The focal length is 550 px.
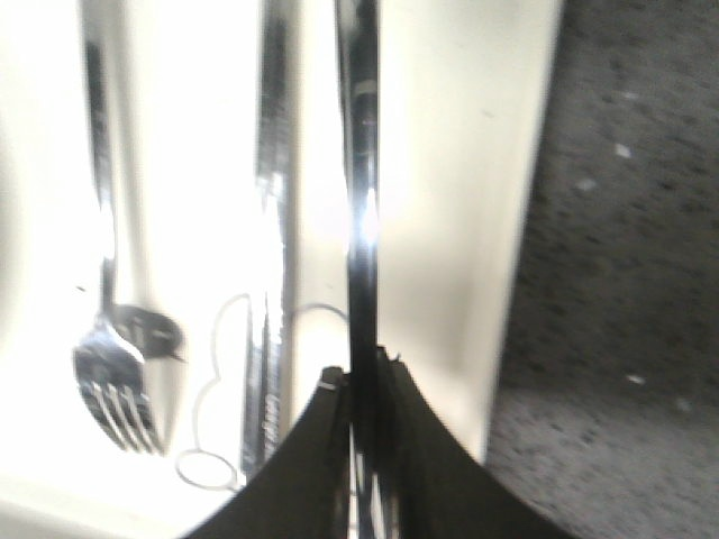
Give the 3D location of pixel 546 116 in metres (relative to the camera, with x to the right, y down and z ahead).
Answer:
(0.051, -0.037, 0.148)

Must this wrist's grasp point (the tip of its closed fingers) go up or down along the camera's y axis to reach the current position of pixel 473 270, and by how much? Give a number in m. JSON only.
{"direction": "up", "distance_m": 0.028}

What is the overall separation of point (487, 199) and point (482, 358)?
0.04 metres

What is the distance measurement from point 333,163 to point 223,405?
0.09 m

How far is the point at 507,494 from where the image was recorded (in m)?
0.07

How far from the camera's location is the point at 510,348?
160 millimetres

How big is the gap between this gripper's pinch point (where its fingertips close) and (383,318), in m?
0.05

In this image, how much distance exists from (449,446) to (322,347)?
3.62 inches

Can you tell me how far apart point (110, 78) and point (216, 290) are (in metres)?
0.07

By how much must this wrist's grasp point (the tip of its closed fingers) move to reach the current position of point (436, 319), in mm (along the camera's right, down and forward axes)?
(21, -13, 45)

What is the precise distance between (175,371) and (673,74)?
0.17 meters

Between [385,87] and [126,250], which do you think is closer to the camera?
[385,87]

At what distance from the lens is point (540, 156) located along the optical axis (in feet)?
0.49

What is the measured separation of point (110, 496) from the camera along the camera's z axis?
0.20 metres

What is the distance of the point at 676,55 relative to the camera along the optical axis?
140mm

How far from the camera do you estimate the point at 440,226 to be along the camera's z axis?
15.6cm

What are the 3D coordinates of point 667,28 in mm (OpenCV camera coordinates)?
(78, -57, 139)

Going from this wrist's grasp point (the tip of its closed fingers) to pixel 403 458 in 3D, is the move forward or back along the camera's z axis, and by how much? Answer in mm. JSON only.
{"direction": "back", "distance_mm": 38}

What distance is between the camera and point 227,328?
17.6cm

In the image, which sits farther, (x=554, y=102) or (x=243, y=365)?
(x=243, y=365)

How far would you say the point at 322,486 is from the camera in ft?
0.24

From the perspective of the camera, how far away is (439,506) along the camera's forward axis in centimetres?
6.6

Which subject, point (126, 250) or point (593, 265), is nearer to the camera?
point (593, 265)

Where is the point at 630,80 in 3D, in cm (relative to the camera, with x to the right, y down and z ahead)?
(7.0, -4.5, 14.3)

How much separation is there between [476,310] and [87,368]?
0.12m
